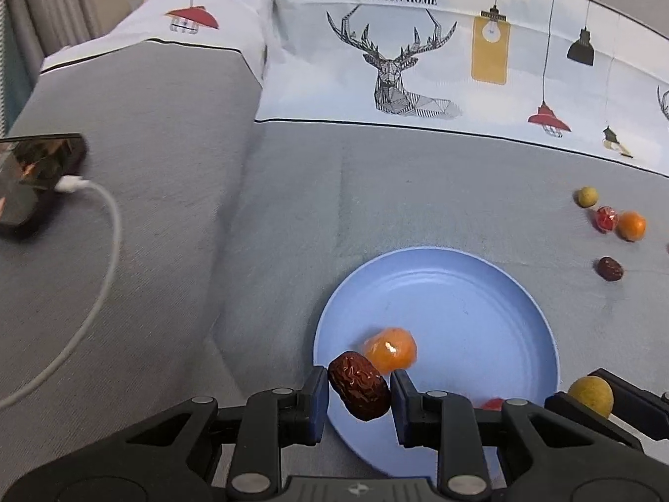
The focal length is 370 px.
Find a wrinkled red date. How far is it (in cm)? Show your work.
Location: (354, 377)
Edges: (340, 355), (380, 416)
Size in the image = sqrt((380 - 340)**2 + (416 - 355)**2) = 73 px
True size ~ 2.9 cm
Distance = focal length * true size / size in the image = 370 * 2.9 / 73 = 14.7 cm
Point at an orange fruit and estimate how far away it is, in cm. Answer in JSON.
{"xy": [631, 227], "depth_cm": 36.2}
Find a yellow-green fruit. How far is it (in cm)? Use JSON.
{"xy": [590, 390], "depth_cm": 14.4}
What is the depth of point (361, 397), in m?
0.133
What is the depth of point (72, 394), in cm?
13.1
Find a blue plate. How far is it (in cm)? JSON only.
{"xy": [483, 337], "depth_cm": 29.6}
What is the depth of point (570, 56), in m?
0.442
